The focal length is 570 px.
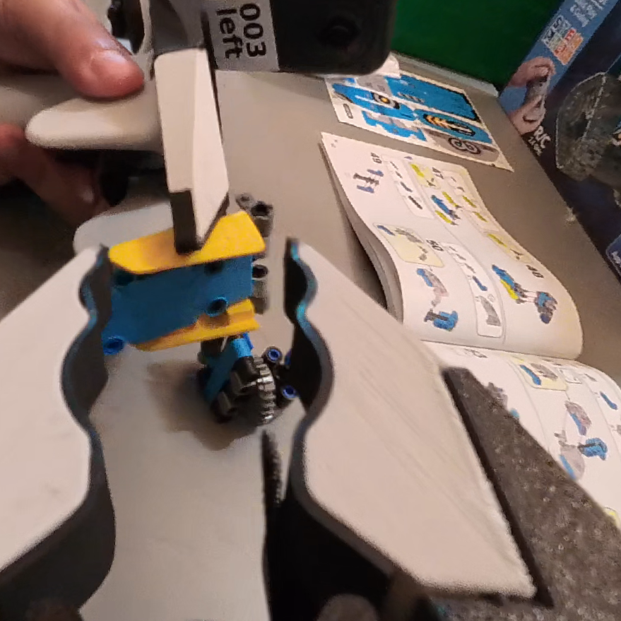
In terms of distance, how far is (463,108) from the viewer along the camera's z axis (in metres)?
0.572

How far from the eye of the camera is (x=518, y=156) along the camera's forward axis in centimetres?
55.1

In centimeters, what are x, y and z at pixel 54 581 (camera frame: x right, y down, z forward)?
(-3.1, 3.3, 6.4)

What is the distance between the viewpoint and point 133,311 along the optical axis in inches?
5.79

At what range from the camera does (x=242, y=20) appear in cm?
25.0

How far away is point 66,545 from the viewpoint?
6.4 cm

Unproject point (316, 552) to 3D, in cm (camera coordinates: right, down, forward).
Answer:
(0.0, 3.0, 7.3)

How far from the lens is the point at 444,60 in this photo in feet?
2.022

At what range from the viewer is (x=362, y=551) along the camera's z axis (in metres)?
0.068

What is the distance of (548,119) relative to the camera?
1.818ft

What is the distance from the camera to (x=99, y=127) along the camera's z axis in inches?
6.30
